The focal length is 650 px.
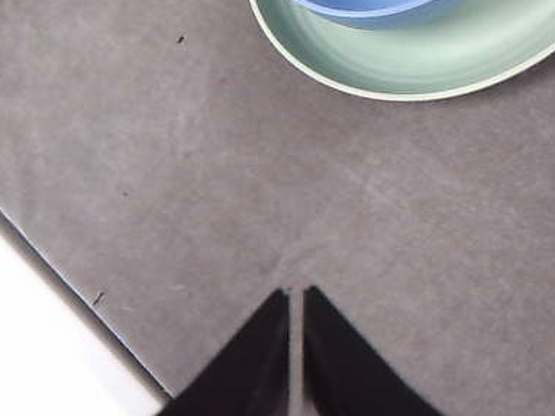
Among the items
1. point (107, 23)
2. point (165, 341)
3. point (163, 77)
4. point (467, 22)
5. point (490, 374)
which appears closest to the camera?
point (490, 374)

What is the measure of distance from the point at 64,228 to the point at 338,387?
13.07 inches

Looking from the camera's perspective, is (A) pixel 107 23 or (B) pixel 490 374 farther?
(A) pixel 107 23

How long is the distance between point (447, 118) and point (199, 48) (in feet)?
0.506

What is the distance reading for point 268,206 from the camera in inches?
13.55

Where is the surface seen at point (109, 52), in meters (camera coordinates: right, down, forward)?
(-0.106, -0.098, 0.408)

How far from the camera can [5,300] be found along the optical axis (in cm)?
39.3

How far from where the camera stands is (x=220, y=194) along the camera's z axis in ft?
1.169

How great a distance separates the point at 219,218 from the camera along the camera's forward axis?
1.161 ft

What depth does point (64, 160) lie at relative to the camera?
1.319 ft

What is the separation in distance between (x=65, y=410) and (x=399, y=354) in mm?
182

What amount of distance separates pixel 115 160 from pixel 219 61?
0.279 feet

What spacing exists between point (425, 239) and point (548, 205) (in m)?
0.057

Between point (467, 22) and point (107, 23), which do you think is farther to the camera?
point (107, 23)

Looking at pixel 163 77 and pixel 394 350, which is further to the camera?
pixel 163 77

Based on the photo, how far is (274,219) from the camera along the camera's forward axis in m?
0.341

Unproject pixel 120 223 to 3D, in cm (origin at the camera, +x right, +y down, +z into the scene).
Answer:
(-8.9, 0.9, 37.7)

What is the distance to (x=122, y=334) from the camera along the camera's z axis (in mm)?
361

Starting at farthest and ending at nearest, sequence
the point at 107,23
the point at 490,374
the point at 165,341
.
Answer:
the point at 107,23
the point at 165,341
the point at 490,374

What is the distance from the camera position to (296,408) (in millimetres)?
316

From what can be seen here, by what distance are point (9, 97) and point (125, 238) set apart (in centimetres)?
14.0

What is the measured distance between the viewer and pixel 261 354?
96 mm

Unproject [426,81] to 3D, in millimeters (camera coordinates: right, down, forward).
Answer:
(72, -61, 311)
